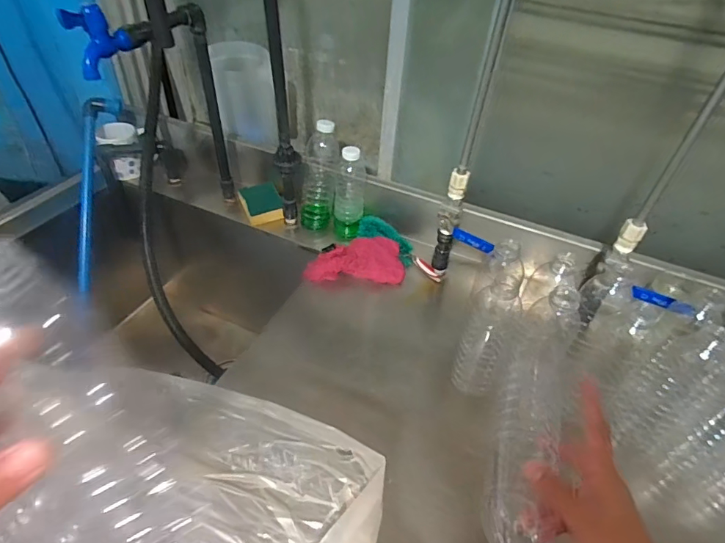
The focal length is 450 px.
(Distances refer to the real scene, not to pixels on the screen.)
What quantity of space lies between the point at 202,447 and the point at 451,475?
31.3 centimetres

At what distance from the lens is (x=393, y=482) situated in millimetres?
555

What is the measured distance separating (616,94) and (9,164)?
1.304m

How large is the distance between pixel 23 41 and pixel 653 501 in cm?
140.8

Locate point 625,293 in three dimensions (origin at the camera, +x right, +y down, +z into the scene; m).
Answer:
(0.319, 0.026, 0.547)

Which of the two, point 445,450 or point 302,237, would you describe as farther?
point 302,237

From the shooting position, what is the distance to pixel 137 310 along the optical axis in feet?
3.685

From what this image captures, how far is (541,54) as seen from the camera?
84.8 centimetres

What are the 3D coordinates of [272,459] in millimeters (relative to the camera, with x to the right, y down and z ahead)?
(-82, 171, 410)

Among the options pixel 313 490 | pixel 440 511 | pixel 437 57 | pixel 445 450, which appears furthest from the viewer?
pixel 437 57

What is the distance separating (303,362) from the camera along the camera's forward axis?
659mm

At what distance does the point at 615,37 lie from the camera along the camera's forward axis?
2.601 feet

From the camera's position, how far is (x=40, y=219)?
0.888 metres

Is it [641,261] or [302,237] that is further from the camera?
[302,237]

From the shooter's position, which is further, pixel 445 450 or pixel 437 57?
pixel 437 57

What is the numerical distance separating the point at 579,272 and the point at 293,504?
0.595 m

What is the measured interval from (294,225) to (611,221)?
58.1 cm

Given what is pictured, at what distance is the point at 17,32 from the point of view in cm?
95.1

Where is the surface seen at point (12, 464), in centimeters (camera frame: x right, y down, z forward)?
(-14.5, 8.0, 18.7)

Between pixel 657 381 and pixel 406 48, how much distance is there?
0.635 meters

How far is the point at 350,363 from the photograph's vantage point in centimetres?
66.7

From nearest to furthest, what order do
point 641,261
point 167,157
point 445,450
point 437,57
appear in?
point 445,450
point 641,261
point 437,57
point 167,157

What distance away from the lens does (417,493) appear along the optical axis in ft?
1.800
